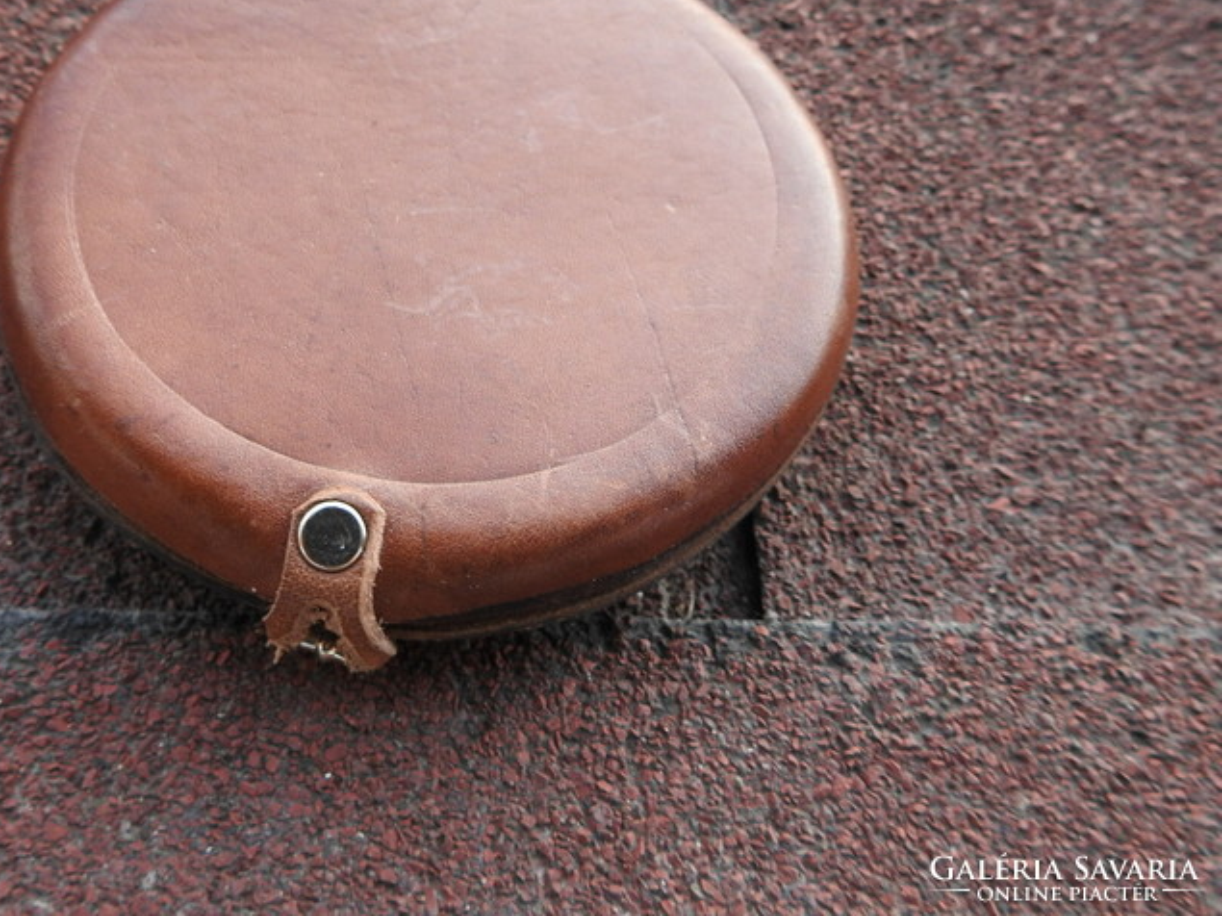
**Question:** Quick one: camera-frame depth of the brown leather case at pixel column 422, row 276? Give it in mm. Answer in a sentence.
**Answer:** I'd estimate 272 millimeters.

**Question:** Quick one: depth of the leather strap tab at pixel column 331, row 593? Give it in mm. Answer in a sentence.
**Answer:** I'd estimate 251 millimeters.

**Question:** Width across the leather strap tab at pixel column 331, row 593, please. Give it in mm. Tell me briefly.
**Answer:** Something like 13 millimeters.

